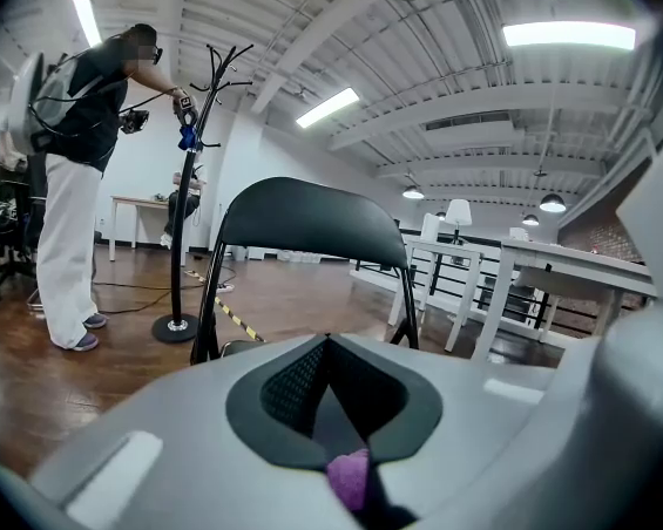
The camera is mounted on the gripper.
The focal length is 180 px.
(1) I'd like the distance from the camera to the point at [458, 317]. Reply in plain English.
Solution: About 107 centimetres.
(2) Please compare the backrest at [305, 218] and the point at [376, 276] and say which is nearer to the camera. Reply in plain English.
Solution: The backrest at [305, 218] is nearer the lens.
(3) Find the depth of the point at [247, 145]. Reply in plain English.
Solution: 240 centimetres.
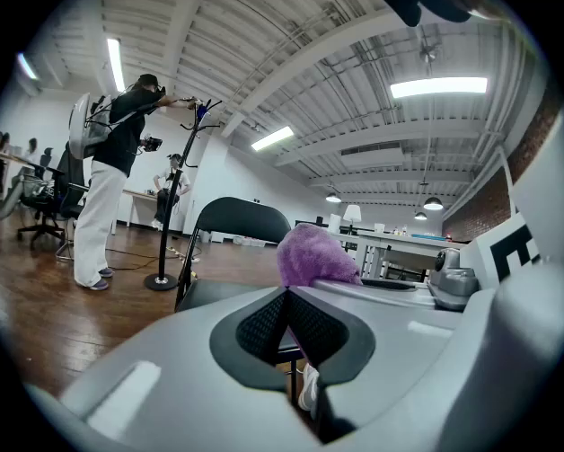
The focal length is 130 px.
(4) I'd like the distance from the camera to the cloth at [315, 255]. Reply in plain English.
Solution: About 13 centimetres.
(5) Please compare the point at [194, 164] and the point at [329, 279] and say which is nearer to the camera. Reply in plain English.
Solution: The point at [329, 279] is nearer the lens.
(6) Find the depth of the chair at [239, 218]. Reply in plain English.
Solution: 60 centimetres.
